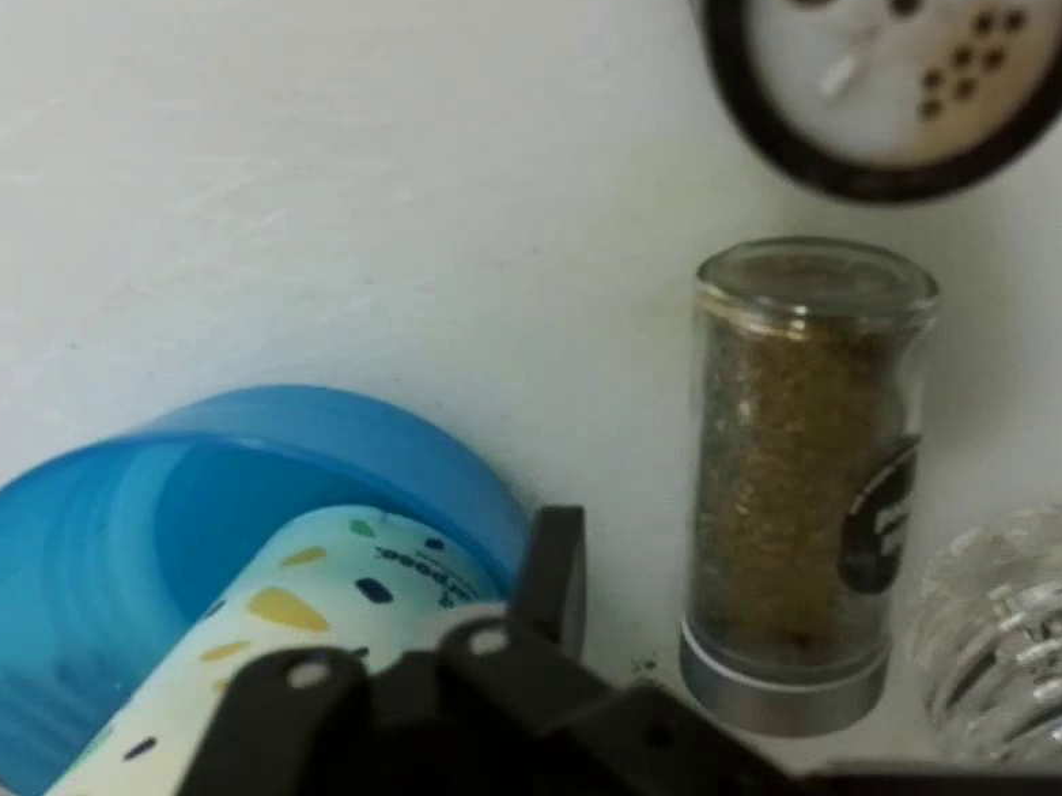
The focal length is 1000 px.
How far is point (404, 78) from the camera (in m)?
0.18
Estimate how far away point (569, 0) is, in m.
0.17
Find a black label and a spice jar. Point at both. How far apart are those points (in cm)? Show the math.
Black label: at (873, 534), depth ~ 16.8 cm
Spice jar: at (812, 305), depth ~ 15.4 cm
Offset across the image ~ 3.9 cm
Depth offset = 16.8 - 15.4 = 1.4 cm
Distance = sqrt(offset across the image**2 + depth offset**2) = sqrt(3.9**2 + 1.4**2) = 4.1 cm
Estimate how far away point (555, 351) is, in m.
0.20
